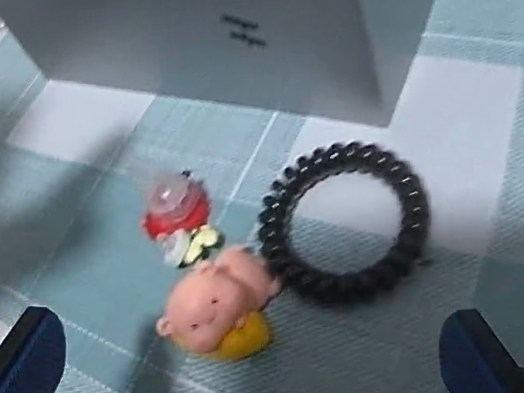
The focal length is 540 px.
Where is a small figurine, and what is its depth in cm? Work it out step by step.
Location: (214, 318)
Edges: (179, 282), (268, 324)
Size in pixels = sqrt((268 - 179)^2 + (324 - 282)^2) = 98 px
Actual size ≈ 2.6 cm
Distance from the camera = focal length * actual size / size in pixels = 540 * 2.6 / 98 = 14.3 cm
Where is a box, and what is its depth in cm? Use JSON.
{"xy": [316, 42], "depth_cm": 15.5}
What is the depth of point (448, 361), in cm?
10.2
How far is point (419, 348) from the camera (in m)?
0.128
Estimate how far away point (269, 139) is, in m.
0.188
